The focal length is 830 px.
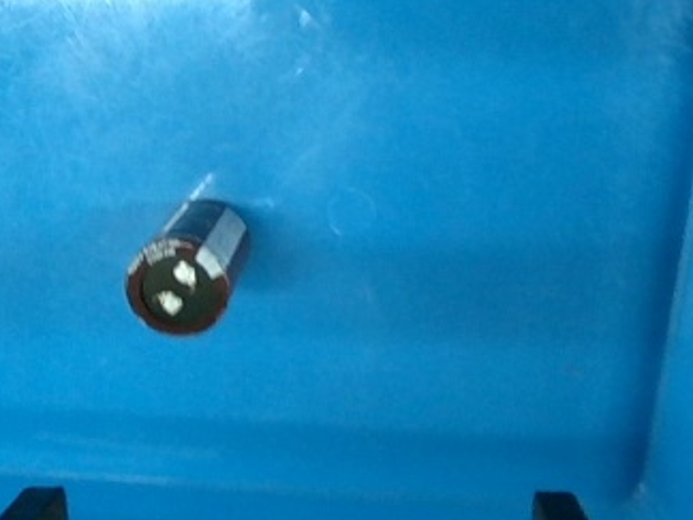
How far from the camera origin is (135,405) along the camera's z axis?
30.4 cm

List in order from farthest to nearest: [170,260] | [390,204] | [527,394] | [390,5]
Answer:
[527,394], [390,204], [390,5], [170,260]

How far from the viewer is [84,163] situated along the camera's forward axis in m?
0.276

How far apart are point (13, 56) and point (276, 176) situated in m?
0.093

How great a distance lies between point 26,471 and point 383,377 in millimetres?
139

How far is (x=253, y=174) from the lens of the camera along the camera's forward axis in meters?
0.276

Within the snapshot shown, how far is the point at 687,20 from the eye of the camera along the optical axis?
0.258 m

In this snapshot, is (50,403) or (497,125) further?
(50,403)

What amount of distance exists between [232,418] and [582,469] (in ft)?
0.429

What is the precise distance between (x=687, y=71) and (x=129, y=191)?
0.187 metres

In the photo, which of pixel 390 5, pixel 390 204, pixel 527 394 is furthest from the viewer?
pixel 527 394

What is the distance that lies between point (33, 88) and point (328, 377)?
14.0 cm

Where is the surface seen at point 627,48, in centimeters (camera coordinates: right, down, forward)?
(9.0, -6.8, 26.1)

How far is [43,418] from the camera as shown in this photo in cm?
30.7

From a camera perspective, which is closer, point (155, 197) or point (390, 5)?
point (390, 5)

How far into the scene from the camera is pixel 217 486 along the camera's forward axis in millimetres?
312

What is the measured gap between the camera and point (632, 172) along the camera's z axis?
27.4cm

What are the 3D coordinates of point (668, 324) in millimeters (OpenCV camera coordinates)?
(113, 22, 290)

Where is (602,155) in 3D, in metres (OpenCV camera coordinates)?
(0.084, -0.035, 0.272)

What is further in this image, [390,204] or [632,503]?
[632,503]

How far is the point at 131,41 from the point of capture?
0.263 m

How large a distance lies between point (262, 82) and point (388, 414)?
12.6 cm

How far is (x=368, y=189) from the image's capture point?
277 mm
